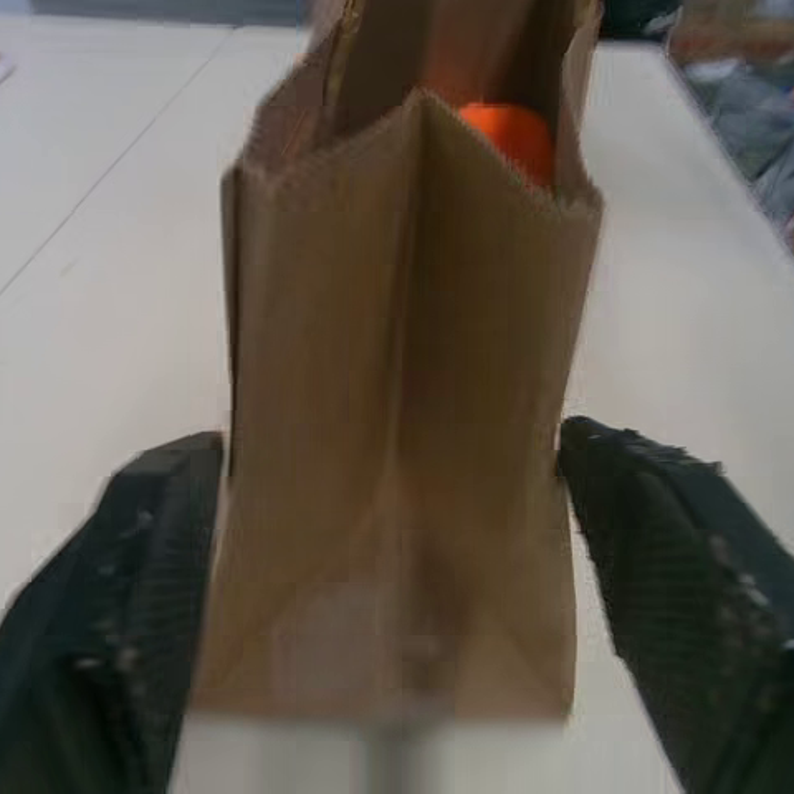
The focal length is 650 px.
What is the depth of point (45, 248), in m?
0.332
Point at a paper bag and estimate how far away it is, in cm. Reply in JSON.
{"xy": [409, 282], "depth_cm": 12.2}
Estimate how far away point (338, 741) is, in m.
0.148
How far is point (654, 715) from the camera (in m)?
0.075
